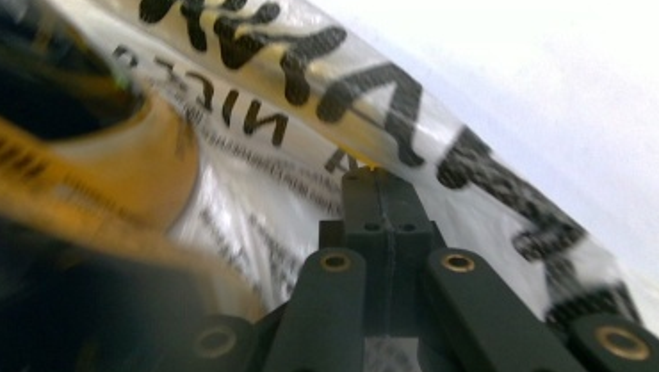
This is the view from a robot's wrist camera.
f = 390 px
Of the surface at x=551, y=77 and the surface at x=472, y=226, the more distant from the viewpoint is the surface at x=551, y=77.
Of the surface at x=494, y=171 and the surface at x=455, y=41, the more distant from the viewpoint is the surface at x=455, y=41.
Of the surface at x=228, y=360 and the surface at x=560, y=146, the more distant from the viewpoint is the surface at x=560, y=146.
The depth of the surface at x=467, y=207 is 9.2 cm.
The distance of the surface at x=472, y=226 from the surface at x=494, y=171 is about 1.4 cm.
